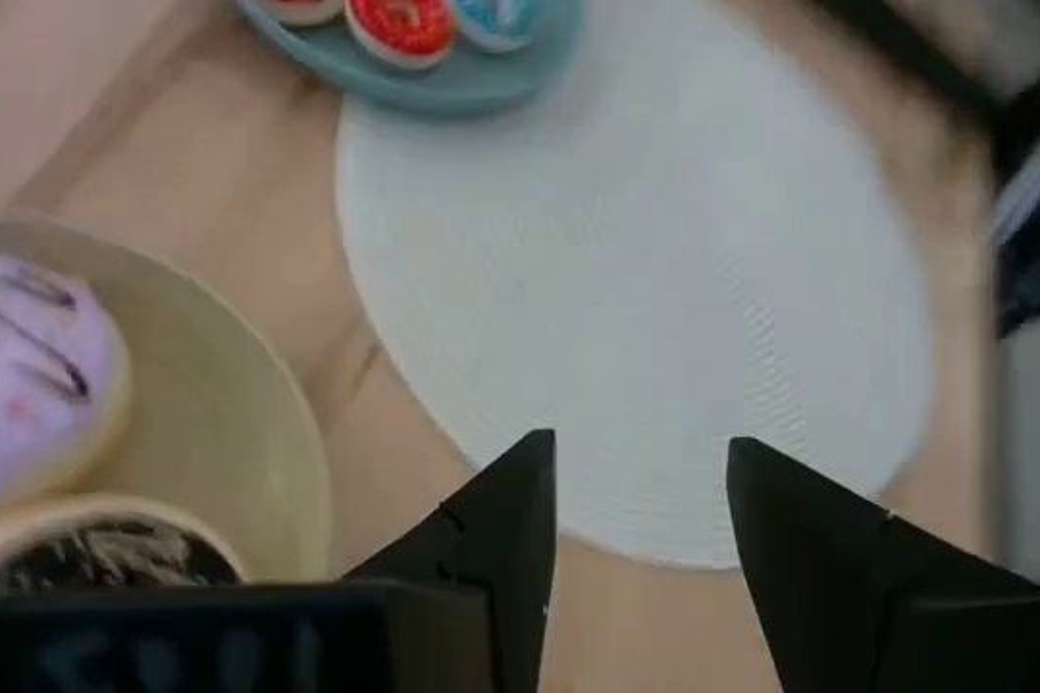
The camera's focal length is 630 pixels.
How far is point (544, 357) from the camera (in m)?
0.28
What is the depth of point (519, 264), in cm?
28.7
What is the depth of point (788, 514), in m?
0.08
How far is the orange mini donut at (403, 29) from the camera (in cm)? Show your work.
Real span: about 4.4 cm
Edge pixels: (355, 34), (453, 34)
Span in the image = 453 - 355 = 98 px
Depth = focal length * real span / span in the image = 630 * 4.4 / 98 = 28.3 cm
